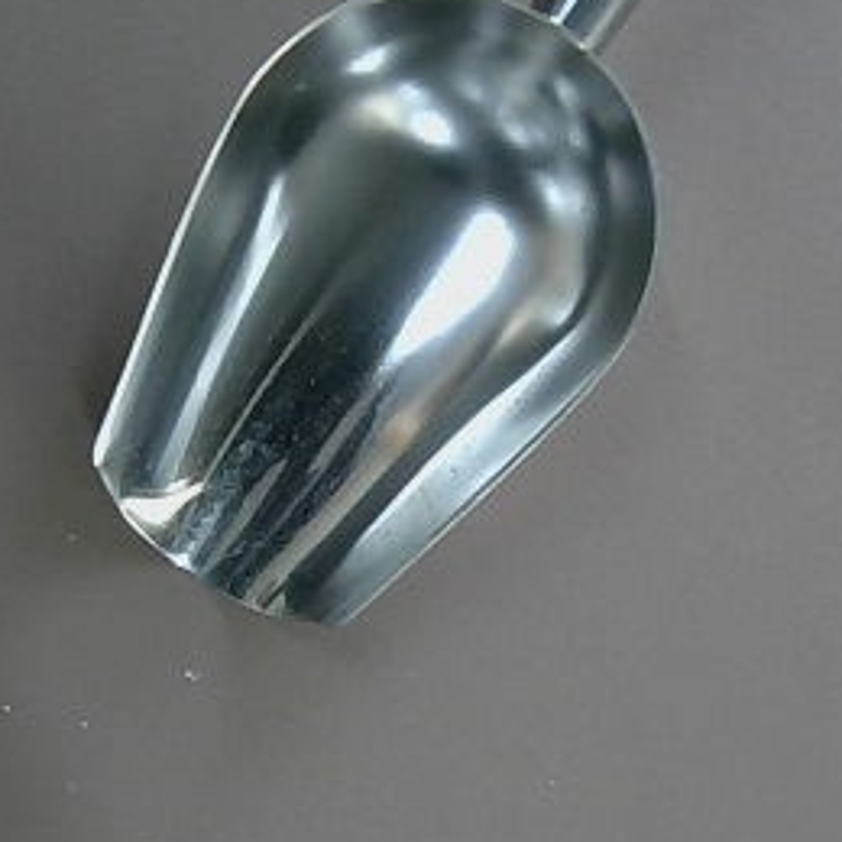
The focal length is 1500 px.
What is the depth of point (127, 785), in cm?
35.9
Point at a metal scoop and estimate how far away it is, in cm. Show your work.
Position in the image: (412, 247)
Edge pixels: (276, 59), (652, 232)
Size in pixels = √((652 − 276)² + (232 − 59)²) = 414 px
Actual size ≈ 8.7 cm
Depth = focal length × actual size / size in pixels = 1500 × 8.7 / 414 = 31.5 cm
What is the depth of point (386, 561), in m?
0.338
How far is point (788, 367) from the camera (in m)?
0.364
